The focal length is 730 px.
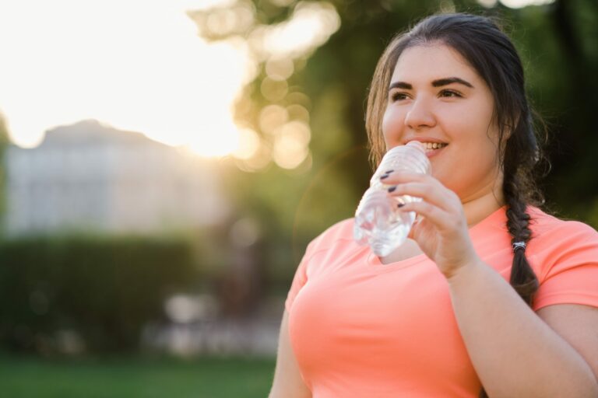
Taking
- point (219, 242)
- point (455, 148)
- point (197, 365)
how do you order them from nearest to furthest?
point (455, 148) < point (197, 365) < point (219, 242)

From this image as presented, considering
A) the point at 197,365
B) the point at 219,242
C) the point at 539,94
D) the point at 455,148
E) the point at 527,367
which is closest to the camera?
the point at 527,367

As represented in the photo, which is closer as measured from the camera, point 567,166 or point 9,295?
point 567,166

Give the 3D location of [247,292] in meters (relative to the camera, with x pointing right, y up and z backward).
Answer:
(-1.25, -2.26, -17.58)

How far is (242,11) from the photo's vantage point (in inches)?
390

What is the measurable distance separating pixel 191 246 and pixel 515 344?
12.8 metres

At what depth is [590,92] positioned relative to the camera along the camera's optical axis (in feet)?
21.7

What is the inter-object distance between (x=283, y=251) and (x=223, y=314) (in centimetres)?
1770

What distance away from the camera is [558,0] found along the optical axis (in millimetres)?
6445

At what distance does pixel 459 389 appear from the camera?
1881 mm

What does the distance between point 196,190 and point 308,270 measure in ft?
196

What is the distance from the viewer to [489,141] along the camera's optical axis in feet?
6.96

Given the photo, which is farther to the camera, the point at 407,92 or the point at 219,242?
the point at 219,242

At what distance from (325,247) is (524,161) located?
0.70m

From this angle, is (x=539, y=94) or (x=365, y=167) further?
(x=365, y=167)

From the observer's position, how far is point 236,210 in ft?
106

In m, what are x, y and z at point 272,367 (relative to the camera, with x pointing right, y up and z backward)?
(-0.46, -2.90, -12.55)

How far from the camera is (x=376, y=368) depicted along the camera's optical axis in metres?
1.98

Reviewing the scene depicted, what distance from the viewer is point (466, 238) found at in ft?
5.53

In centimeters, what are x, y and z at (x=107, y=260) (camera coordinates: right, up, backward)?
(-355, -114, -1356)

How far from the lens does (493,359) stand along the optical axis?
5.65 ft

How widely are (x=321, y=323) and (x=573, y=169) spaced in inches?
209

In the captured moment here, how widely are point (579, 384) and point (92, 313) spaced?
12.7m
